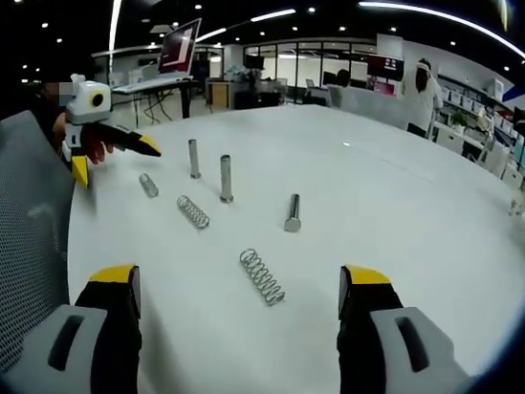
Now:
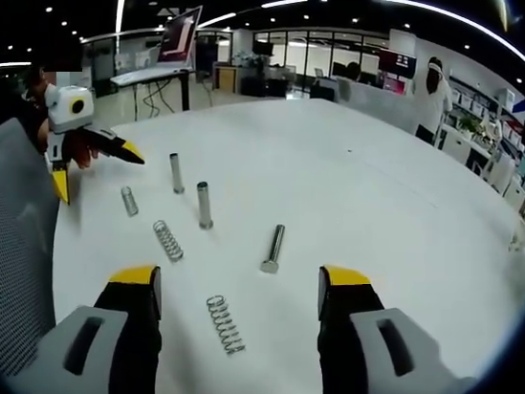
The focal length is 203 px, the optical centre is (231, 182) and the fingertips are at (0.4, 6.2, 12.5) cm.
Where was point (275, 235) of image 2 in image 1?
[294, 201]
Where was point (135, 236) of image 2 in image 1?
[157, 214]
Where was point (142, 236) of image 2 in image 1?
[165, 213]
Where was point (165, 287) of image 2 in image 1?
[195, 251]
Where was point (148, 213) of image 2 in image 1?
[167, 196]
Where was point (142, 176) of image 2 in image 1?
[158, 167]
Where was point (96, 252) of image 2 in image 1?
[116, 231]
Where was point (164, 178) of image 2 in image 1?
[179, 168]
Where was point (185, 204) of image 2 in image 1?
[203, 185]
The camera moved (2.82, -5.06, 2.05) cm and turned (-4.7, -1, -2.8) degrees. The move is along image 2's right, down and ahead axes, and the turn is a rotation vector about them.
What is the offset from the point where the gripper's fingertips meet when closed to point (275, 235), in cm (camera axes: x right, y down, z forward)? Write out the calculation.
Same point in image 1: (294, 201)
Lens distortion: small
With the camera's turn undone = (294, 201) rotated by (4.7, 1, 2.8) degrees = (297, 187)
Shift in y = 187 - 235 = -48 px
Pixels from centre = 187 - 182 = 5 px
Depth = (focal length × move down - pixels from centre × move ahead) / shift = (203 × (-5.06) - 5 × 2.05) / (-48) = (-1027.18 - 10.25) / (-48) = -1037.43 / (-48) = 21.6 cm
Right of the camera ≈ 4.8 cm
Down from the camera ≈ 6.0 cm
From the fingertips = (right, down, depth) - fingertips = (4.8, 6.0, 21.6) - (0.4, 6.2, 12.5) = (4.4, -0.2, 9.1) cm
Would the fingertips close on that exact spot? no
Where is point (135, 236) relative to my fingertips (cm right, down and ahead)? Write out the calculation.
Same point in image 1: (157, 214)
Lens distortion: too large to triangulate
Estimated depth ≈ 21.6 cm
Right of the camera ≈ -11.5 cm
Down from the camera ≈ 6.5 cm
From the fingertips = (right, down, depth) - fingertips = (-11.5, 6.5, 21.6) - (0.4, 6.2, 12.5) = (-11.9, 0.3, 9.1) cm
Would the fingertips close on that exact spot? no
